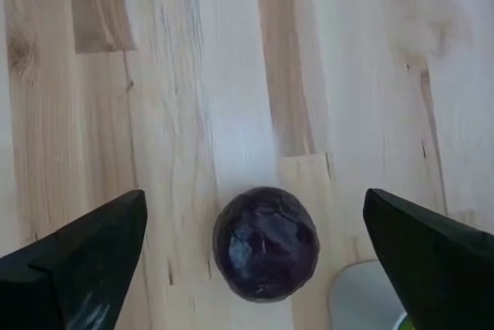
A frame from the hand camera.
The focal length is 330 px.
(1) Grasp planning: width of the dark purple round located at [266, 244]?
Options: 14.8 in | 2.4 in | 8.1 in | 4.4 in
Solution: 2.4 in
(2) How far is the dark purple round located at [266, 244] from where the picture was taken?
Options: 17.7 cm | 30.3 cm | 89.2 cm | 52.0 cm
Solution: 17.7 cm
